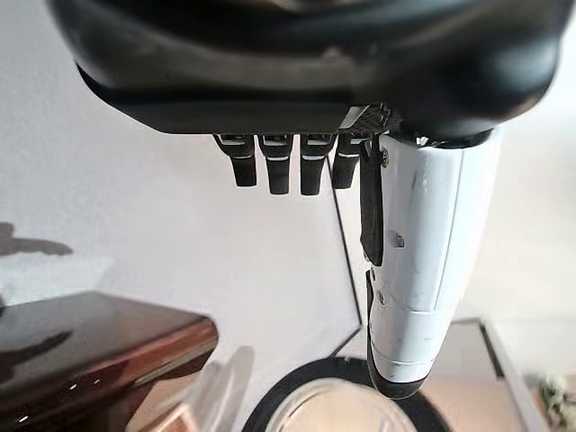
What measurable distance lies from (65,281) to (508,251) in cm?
168.0

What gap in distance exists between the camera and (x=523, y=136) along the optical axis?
1.212m

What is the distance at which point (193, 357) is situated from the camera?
14.19 inches

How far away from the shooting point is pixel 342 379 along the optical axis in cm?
56.0

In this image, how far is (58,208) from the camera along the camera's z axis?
559mm

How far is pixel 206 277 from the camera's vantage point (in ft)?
2.761

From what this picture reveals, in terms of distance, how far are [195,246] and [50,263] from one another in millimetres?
336

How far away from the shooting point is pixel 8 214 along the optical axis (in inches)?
19.44

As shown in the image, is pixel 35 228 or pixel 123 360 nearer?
pixel 123 360

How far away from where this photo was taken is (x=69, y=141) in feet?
1.941

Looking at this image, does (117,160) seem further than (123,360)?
Yes

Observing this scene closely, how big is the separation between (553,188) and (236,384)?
1.483 m

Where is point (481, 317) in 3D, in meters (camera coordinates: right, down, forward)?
(0.972, 0.555, 1.525)

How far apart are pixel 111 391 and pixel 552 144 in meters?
1.609

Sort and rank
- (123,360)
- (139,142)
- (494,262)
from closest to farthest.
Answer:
(123,360) < (139,142) < (494,262)

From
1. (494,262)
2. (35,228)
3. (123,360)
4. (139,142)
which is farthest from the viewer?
(494,262)

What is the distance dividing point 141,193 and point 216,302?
0.373 metres

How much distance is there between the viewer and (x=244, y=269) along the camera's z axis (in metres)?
0.986

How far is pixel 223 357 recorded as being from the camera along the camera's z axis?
0.849 m

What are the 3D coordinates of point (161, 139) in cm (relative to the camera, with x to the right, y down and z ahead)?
(-36.2, -19.3, 78.1)

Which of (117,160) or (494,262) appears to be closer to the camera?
(117,160)

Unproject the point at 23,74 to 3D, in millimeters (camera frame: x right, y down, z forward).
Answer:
(-512, -259, 540)

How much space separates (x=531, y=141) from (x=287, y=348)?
4.309 feet
